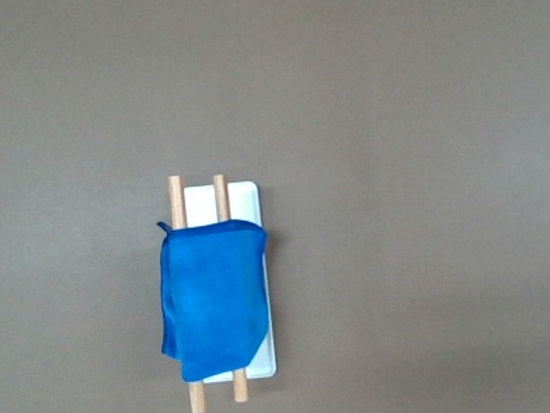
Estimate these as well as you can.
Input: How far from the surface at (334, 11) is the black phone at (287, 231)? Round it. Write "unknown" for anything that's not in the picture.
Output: unknown
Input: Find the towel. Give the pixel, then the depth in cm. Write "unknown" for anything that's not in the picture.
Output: (212, 299), 55 centimetres
